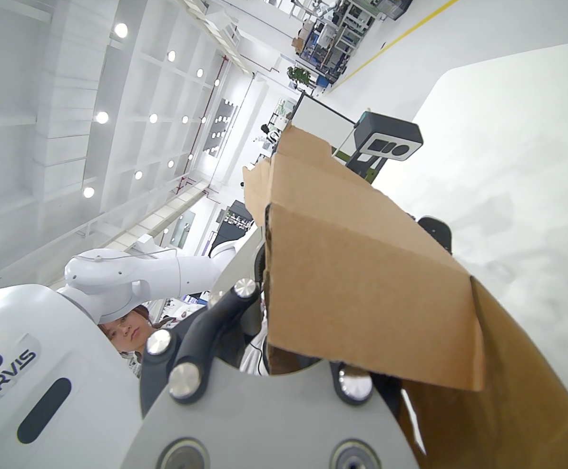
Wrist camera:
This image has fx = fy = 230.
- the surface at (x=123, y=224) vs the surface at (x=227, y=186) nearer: The surface at (x=123, y=224)
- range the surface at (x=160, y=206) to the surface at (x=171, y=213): 0.52 metres
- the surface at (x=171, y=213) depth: 5.99 metres
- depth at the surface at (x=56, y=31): 2.36 metres
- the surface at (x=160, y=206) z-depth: 6.20 metres
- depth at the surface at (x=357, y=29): 3.76 metres
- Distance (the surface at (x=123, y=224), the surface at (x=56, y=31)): 3.90 metres
